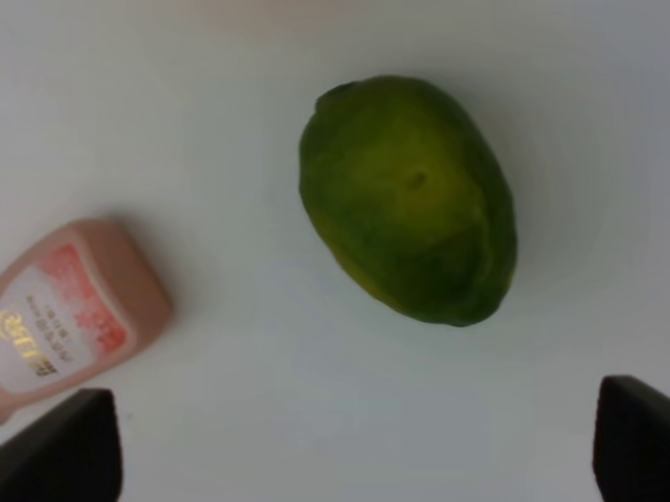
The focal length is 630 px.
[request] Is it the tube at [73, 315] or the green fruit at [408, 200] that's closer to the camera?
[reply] The green fruit
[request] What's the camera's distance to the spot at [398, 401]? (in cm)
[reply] 25.7 centimeters
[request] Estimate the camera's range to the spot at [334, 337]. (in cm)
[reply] 25.6 centimeters
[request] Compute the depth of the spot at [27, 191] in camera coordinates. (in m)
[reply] 0.266 meters
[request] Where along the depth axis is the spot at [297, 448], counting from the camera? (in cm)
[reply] 26.7 centimeters
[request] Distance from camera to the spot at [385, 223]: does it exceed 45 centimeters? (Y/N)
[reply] N
